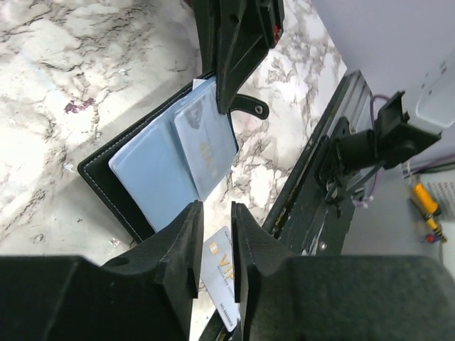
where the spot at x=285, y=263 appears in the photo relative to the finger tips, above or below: below
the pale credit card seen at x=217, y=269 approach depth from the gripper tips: 2.0 cm
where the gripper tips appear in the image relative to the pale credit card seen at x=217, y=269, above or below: above
